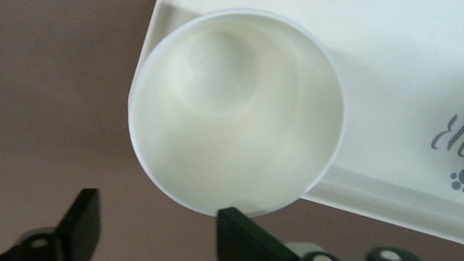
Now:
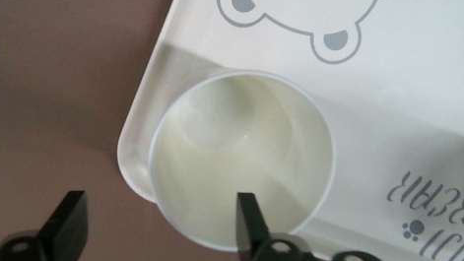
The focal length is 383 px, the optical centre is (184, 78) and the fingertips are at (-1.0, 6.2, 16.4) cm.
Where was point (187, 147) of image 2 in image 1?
[188, 112]
